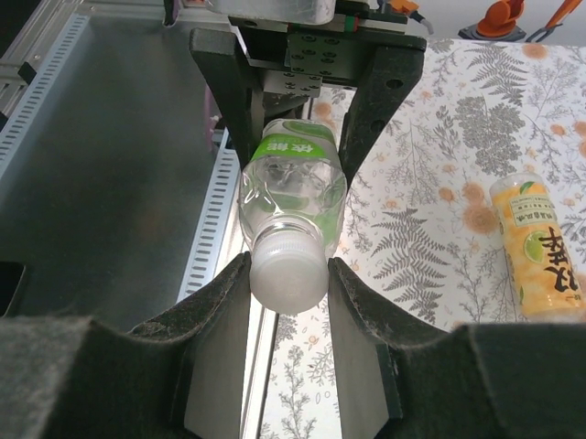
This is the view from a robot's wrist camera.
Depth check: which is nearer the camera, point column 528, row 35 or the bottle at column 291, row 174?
bottle at column 291, row 174
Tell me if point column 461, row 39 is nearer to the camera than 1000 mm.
yes
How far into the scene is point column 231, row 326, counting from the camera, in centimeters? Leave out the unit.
9.6
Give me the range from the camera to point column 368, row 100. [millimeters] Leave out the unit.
175
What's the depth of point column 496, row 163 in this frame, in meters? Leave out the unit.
0.533
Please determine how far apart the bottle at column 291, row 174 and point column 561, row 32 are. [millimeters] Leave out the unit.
784
